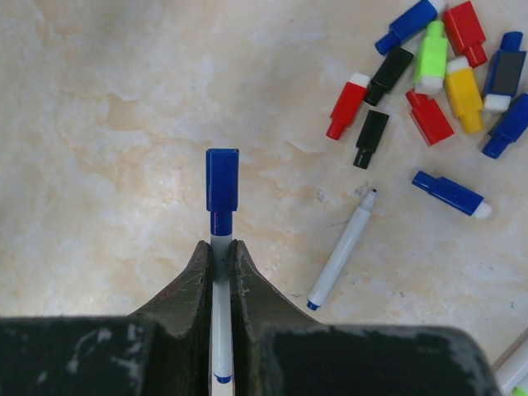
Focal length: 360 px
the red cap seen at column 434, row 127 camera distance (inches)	7.7
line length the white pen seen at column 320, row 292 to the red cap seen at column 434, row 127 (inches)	4.6
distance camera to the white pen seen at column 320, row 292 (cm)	22.5
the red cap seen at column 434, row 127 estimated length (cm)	3.3
